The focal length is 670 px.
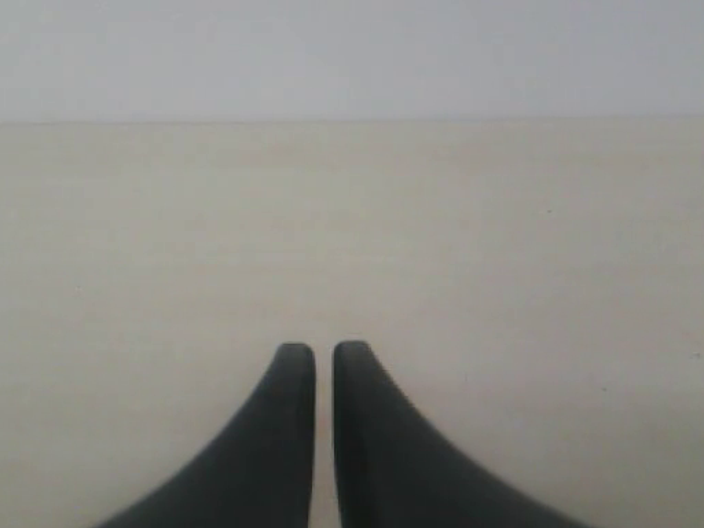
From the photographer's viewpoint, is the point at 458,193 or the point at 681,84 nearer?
the point at 458,193

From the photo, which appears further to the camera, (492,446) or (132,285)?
(132,285)

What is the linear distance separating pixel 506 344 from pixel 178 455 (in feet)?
0.639

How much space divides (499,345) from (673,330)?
10.4cm

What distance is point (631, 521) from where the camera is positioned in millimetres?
311

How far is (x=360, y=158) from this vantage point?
1.990 feet

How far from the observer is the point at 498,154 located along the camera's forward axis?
2.005ft

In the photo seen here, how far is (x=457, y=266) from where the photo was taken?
1.542ft

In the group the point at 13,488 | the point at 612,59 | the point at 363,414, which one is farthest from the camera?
the point at 612,59

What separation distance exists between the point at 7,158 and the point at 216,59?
0.214 m

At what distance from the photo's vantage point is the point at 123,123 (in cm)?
67.6

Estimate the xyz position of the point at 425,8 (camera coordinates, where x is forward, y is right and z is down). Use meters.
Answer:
(0.607, 0.066, -0.230)

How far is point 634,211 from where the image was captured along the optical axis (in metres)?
0.528

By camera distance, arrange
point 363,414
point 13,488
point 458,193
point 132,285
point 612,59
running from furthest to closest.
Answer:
point 612,59 > point 458,193 > point 132,285 > point 13,488 > point 363,414

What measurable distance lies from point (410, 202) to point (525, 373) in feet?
0.648

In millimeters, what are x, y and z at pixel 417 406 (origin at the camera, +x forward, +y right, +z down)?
(364, 34, 75)

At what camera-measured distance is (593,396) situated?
14.62 inches

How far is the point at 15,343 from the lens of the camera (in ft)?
1.338

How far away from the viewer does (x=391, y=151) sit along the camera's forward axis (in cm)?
61.9

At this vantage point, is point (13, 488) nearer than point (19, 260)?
Yes

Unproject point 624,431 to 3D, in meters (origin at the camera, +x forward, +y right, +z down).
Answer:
(0.352, 0.136, 0.083)

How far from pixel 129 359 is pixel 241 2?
0.361 m

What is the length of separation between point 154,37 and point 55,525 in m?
0.460
